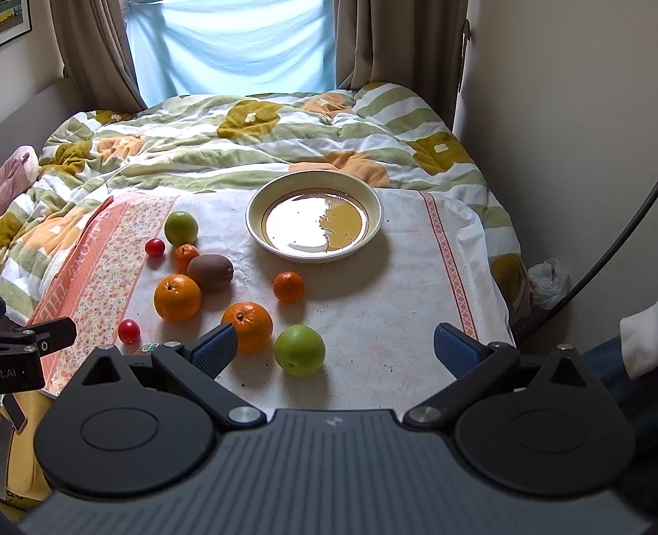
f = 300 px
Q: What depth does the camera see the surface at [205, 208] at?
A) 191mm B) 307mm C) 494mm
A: C)
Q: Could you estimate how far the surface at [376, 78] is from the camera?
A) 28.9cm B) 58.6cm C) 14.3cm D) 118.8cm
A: D)
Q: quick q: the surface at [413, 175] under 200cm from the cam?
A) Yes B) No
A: A)
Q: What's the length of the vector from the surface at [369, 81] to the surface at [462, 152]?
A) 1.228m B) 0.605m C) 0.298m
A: B)
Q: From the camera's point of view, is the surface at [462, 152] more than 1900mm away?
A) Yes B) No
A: B)
